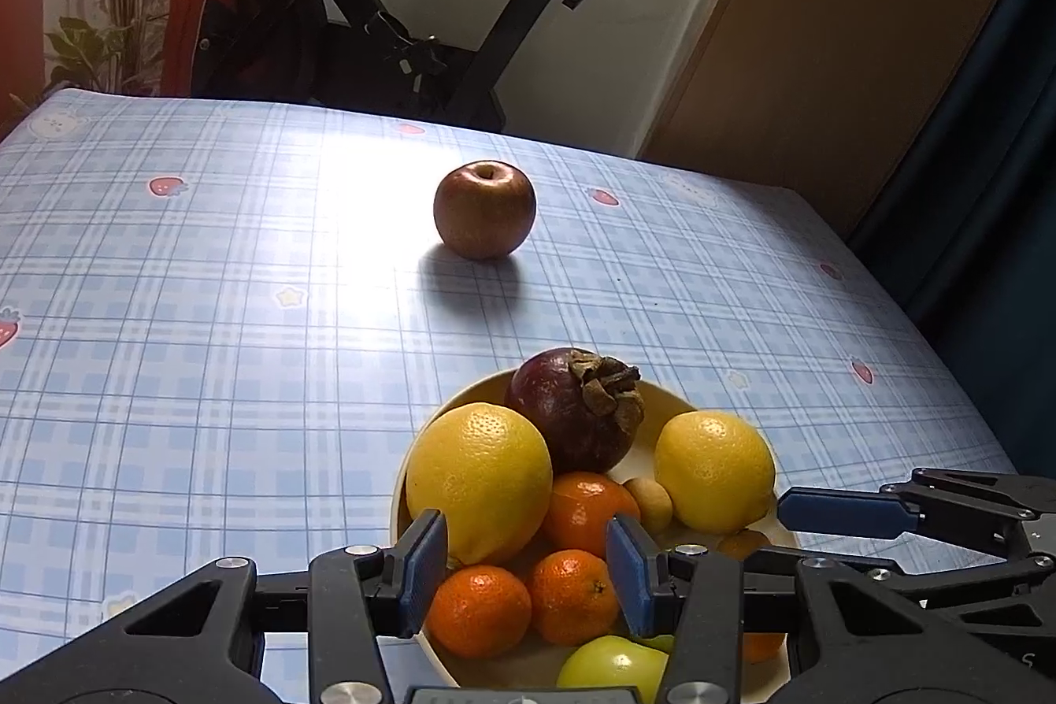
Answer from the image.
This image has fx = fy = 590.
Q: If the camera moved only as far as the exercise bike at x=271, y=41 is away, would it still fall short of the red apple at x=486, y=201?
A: no
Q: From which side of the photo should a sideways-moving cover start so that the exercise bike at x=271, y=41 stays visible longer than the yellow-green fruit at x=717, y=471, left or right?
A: right
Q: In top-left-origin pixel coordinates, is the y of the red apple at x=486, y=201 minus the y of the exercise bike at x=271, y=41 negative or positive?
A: positive
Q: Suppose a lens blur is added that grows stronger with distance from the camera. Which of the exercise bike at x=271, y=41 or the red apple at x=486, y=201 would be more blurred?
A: the exercise bike
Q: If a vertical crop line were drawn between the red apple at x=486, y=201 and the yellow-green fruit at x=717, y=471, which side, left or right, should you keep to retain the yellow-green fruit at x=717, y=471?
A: right
